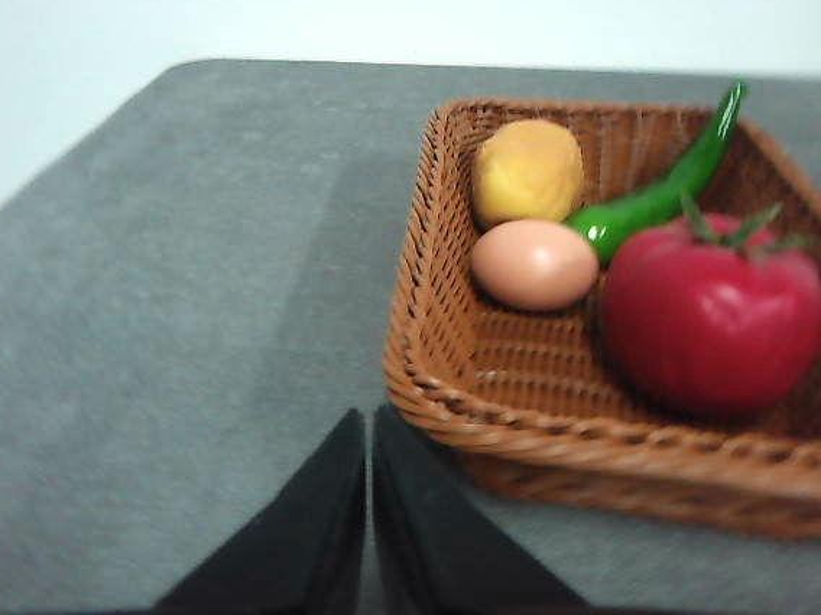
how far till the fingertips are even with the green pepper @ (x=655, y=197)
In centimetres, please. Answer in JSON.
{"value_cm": 25.1}
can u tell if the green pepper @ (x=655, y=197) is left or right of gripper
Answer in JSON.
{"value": "right"}
